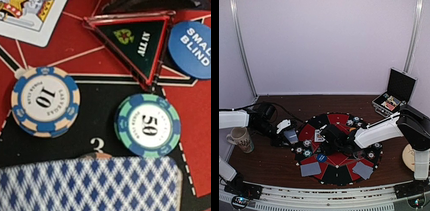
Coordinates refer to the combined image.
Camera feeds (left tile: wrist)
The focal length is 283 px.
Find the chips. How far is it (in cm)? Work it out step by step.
Position in the image: (45, 102)
Endpoints: (45, 67), (45, 137)
Span in the image = 137 − 67 = 70 px
True span ≈ 4.2 cm
Distance = focal length × true span / span in the image = 283 × 4.2 / 70 = 17.0 cm
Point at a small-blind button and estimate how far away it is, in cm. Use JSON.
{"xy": [197, 50], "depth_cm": 19.6}
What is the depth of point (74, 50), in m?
0.184
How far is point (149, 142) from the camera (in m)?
0.167
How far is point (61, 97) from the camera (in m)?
0.161
